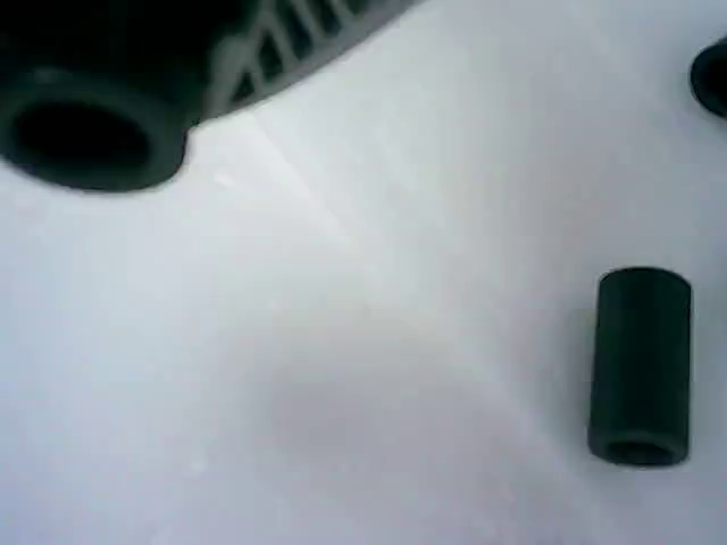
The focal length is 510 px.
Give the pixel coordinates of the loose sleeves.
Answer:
(642, 366)

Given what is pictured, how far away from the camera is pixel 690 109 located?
0.595 feet

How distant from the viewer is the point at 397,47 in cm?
18.5

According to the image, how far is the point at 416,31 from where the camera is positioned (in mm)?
183

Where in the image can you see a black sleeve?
[92, 126]
